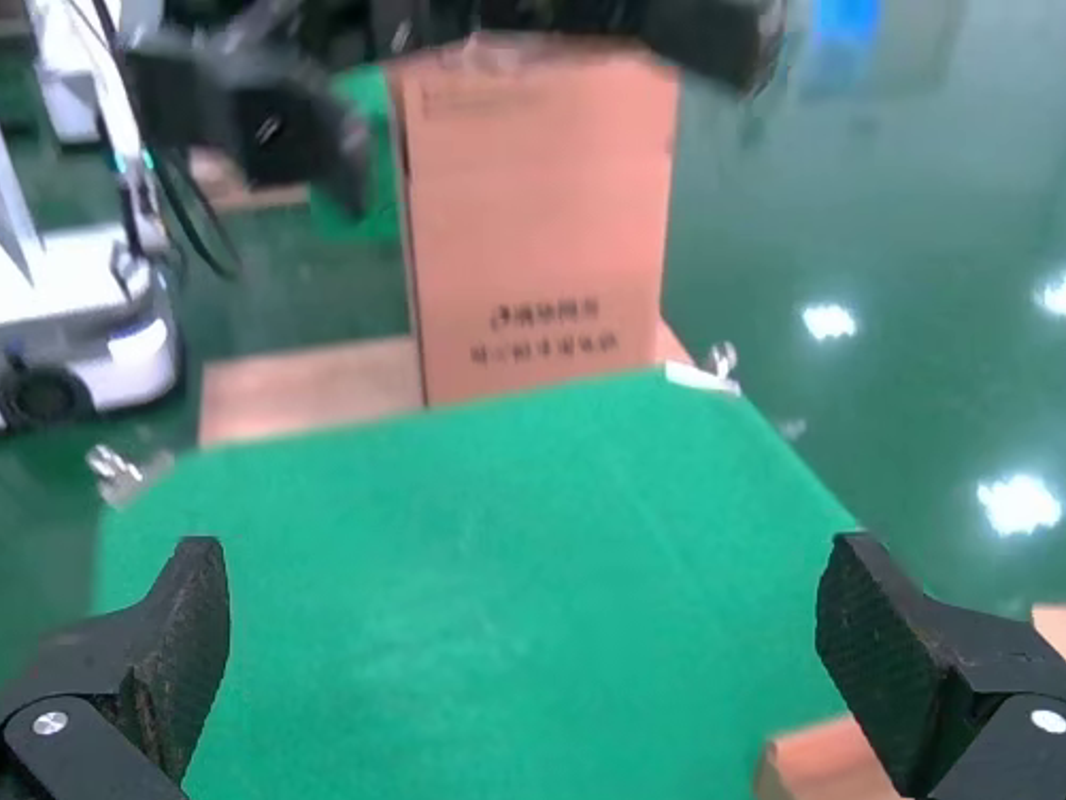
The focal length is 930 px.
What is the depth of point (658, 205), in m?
1.413
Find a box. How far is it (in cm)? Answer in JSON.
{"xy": [535, 126], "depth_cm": 132.3}
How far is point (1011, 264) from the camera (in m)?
2.257
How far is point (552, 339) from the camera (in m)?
1.556
